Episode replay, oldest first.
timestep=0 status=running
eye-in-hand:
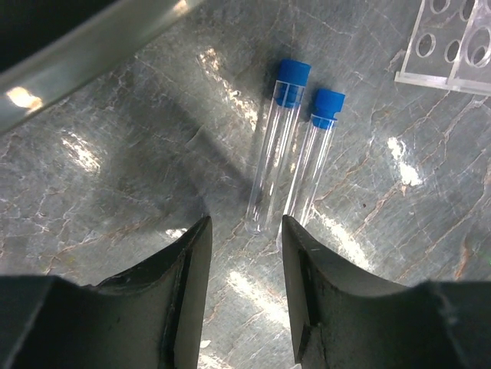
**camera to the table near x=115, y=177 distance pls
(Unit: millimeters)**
Depth: 130 mm.

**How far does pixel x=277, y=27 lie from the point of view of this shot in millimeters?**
Looks like 125 mm.

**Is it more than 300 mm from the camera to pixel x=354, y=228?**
no

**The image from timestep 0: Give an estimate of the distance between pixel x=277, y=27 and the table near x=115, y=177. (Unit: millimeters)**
Best guess: 94 mm.

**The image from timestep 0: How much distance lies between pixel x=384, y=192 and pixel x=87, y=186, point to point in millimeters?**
It's about 160 mm.

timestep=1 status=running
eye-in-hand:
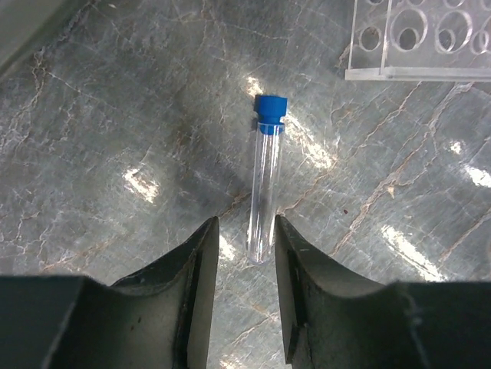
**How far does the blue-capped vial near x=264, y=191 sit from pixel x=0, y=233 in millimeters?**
Somewhere around 129 mm.

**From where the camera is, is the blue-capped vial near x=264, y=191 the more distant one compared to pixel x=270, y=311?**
no

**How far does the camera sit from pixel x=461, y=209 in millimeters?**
182 mm.

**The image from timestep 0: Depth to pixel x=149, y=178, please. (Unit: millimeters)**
Around 135 mm.

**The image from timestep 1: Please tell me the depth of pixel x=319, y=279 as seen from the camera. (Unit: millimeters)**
It's about 73 mm away.

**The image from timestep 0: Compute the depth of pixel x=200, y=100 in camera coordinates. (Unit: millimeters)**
Roughly 127 mm.

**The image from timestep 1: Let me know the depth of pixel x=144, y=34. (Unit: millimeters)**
Looks like 125 mm.

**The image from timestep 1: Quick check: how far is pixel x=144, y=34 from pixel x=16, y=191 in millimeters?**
Looks like 92 mm.

